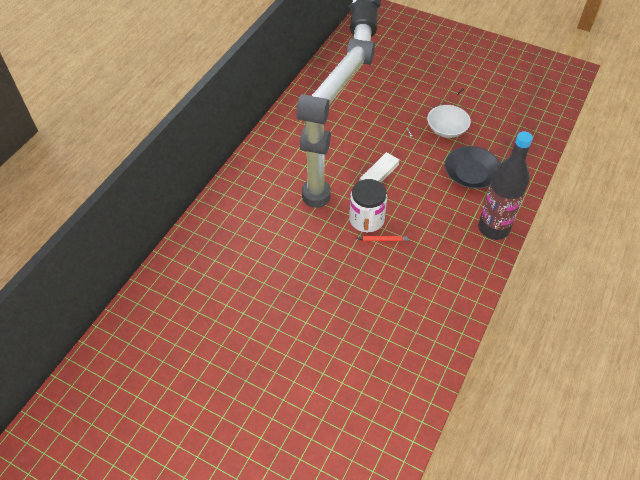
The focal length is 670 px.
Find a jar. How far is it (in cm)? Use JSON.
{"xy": [368, 205], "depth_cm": 149.6}
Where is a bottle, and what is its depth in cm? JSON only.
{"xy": [506, 191], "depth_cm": 142.6}
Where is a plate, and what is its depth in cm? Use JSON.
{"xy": [471, 166], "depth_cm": 169.4}
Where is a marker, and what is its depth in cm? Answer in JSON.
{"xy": [383, 238], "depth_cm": 155.5}
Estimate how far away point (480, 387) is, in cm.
221.1
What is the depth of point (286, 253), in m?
1.54
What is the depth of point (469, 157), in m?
1.71
